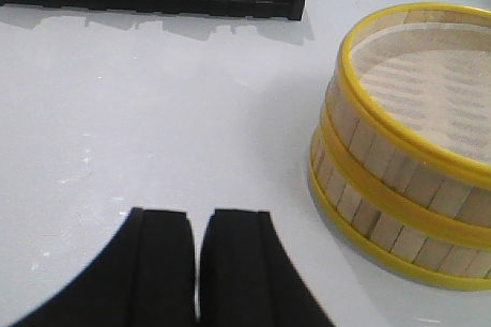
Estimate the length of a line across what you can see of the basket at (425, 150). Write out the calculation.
Physical size ≈ 23.0 cm
Edges: (424, 3), (424, 281)
Size in the image = 281 − 3 = 278 px
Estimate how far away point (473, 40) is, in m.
0.485
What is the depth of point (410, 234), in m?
0.394
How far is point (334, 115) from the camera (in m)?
0.424
